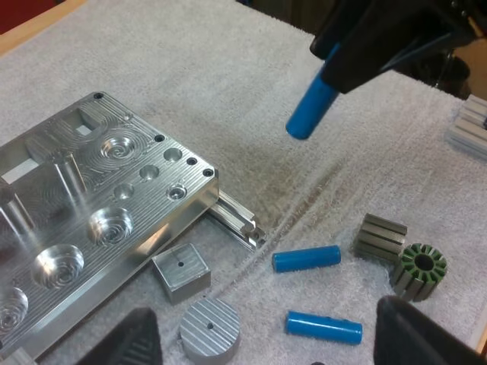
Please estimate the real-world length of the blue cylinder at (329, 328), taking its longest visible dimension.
About 6 centimeters.

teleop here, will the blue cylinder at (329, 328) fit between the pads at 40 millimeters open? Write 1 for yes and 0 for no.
1

